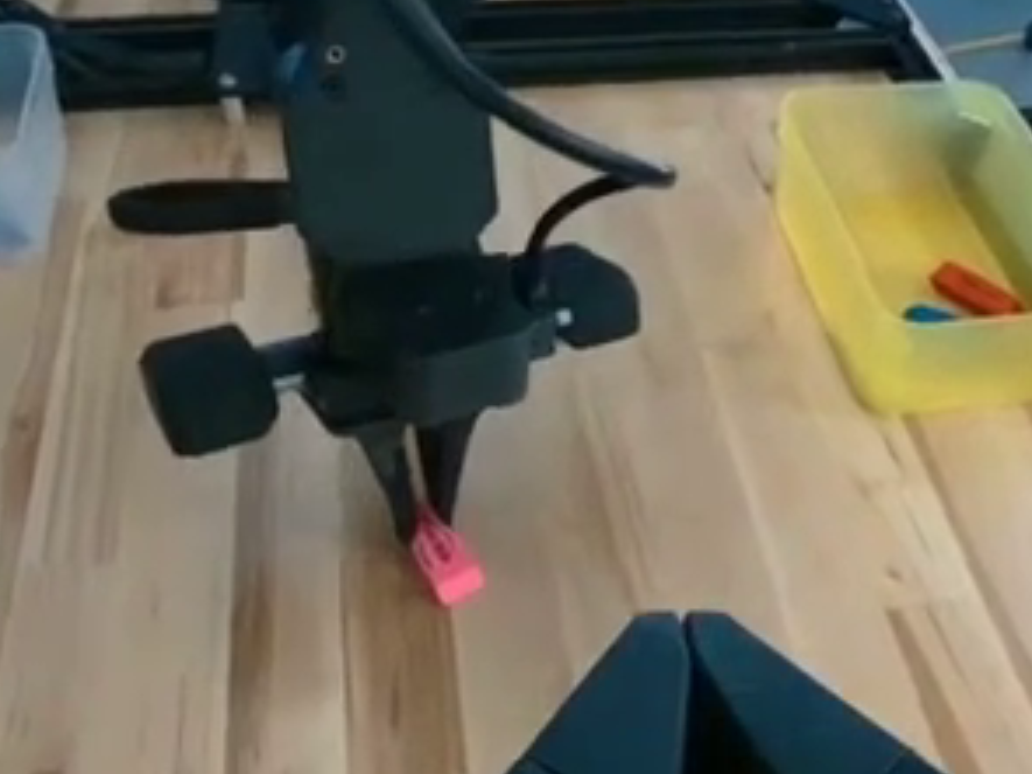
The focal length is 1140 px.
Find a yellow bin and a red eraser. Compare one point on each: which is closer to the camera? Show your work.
Yellow bin: at (918, 183), depth ≈ 65.7 cm
Red eraser: at (449, 569), depth ≈ 46.9 cm
Comparison: 46.9 < 65.7
Closer to the camera: red eraser
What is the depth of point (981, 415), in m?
0.554
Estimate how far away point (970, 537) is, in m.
0.506
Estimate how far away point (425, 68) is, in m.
0.340
